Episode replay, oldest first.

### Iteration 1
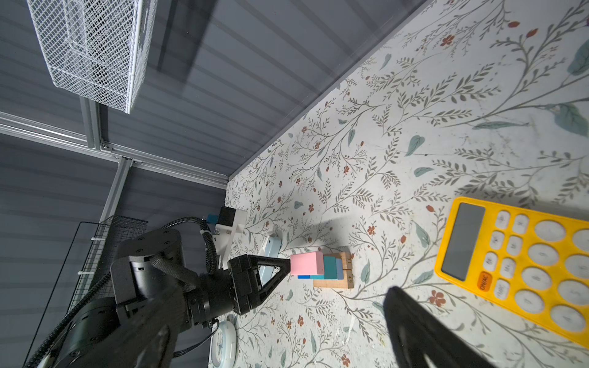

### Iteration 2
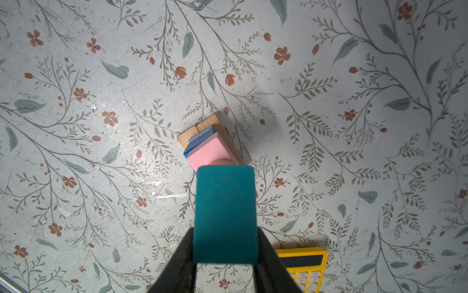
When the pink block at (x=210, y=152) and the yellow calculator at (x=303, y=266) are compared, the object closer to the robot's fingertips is the pink block.
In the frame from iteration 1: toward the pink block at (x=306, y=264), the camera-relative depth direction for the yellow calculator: farther
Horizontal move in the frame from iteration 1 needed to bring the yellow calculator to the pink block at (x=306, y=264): left.
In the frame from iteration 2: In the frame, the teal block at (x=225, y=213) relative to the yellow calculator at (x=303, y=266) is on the left.
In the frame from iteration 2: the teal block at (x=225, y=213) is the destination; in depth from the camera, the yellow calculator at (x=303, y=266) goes closer
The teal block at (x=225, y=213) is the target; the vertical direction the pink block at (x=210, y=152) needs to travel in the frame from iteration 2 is down.
